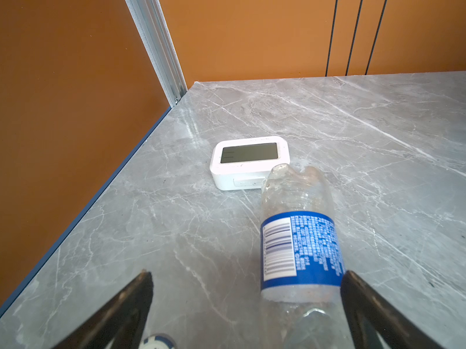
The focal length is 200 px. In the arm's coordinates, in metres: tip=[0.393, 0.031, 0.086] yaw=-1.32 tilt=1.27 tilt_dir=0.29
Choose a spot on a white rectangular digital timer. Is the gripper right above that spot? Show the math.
White rectangular digital timer: at (245, 159)
Where the gripper would land: (257, 320)
Gap right in the picture ≈ -0.004 m
Gap up in the picture ≈ 0.132 m
Picture right, in the arm's axes = (cos(yaw), sin(yaw)) = (cos(-1.32), sin(-1.32)) = (0.248, -0.969)
Picture up, in the arm's axes = (-sin(yaw), cos(yaw)) = (0.969, 0.248)
Move = gap right * picture right + gap up * picture up = -0.004 * (0.248, -0.969) + 0.132 * (0.969, 0.248) = (0.127, 0.037) m
Goal = tip + move = (0.393, 0.031) + (0.127, 0.037) = (0.520, 0.068) m
Length of the move = sqrt(0.127^2 + 0.037^2) = 0.132 m
Lined up (within 0.02 m)? 0.132 >= 0.02, so no
